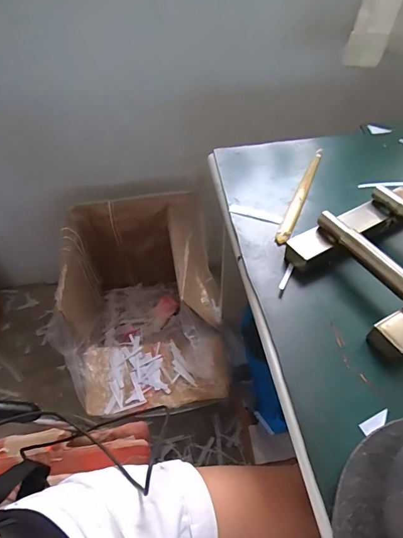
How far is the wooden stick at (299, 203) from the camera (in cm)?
52.9
